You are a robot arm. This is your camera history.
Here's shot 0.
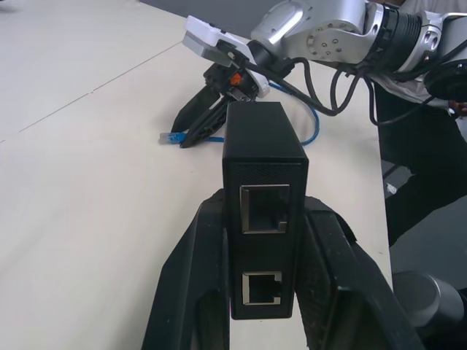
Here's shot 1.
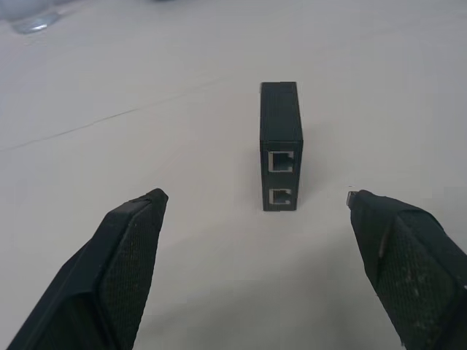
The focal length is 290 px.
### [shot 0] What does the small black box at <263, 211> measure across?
2.0 cm.

